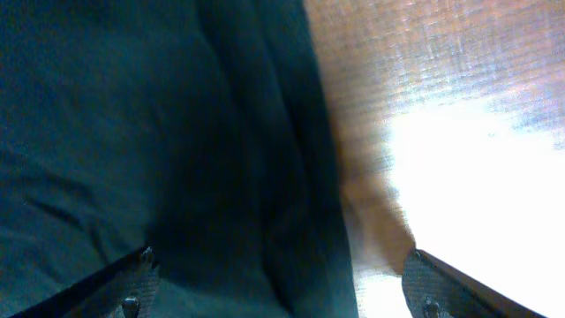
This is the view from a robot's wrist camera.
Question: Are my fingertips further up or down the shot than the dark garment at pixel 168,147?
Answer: In the shot, the fingertips appear further down.

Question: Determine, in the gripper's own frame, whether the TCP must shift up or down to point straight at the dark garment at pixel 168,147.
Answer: In gripper coordinates, the vertical direction toward the dark garment at pixel 168,147 is up.

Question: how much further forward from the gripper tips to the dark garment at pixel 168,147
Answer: The axial distance from the jaws to the dark garment at pixel 168,147 is 0.4in.

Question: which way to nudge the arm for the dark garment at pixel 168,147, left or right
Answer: Compared with the jaws, the dark garment at pixel 168,147 is off to the left.

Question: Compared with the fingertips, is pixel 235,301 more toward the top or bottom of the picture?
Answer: Pixel 235,301 is closer to the bottom edge than the fingertips.

